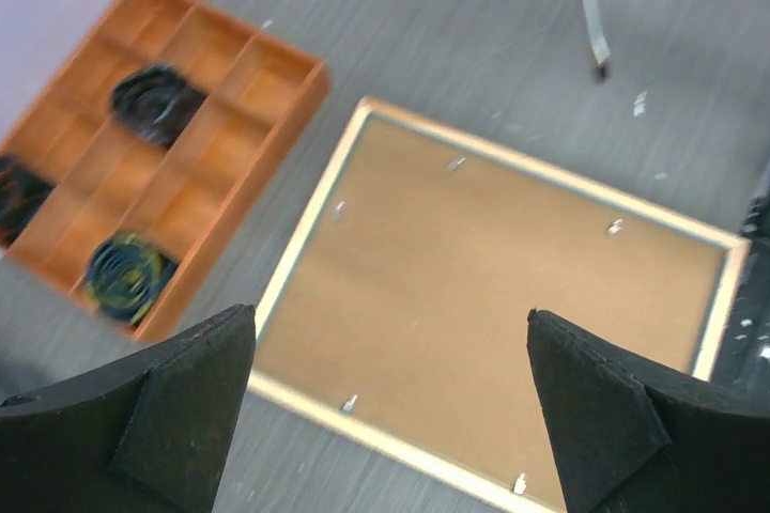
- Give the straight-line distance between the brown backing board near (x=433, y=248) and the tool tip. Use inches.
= 14
